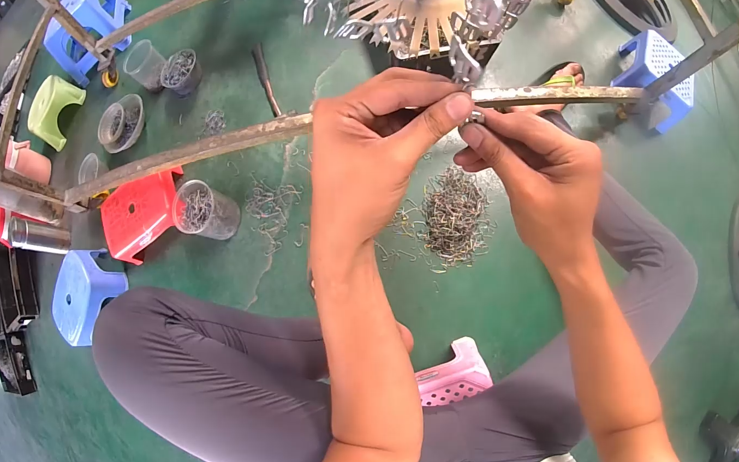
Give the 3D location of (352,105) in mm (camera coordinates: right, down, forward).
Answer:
(-12, -77, 197)

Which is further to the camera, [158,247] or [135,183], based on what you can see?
[158,247]

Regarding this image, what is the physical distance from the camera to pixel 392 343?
273 millimetres

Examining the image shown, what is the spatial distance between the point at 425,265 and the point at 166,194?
58.8 centimetres

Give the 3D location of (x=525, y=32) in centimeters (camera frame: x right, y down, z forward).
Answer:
(41.1, -55.4, 73.8)

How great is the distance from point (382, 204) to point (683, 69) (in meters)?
0.730

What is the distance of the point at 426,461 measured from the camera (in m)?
0.358

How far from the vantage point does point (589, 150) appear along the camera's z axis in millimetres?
190

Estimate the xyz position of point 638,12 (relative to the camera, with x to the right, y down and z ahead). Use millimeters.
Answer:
(946, -814, 731)

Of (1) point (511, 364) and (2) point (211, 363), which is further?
(1) point (511, 364)

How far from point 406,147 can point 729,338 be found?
1.306 metres

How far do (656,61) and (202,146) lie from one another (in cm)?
112.8

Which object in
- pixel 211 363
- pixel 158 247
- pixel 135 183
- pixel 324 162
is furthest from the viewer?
pixel 158 247

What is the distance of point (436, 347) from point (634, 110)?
77.9 centimetres

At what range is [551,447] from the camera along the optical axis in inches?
13.89

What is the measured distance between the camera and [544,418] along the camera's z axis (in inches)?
14.43

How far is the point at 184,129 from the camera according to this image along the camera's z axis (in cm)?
75.8

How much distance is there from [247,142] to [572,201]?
21.91 inches

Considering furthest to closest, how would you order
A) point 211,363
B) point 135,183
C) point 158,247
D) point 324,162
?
point 158,247
point 135,183
point 211,363
point 324,162

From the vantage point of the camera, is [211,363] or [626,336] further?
[211,363]

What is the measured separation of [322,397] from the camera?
1.132 ft

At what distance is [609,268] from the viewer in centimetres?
49.5

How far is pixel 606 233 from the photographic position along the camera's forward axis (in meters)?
0.503
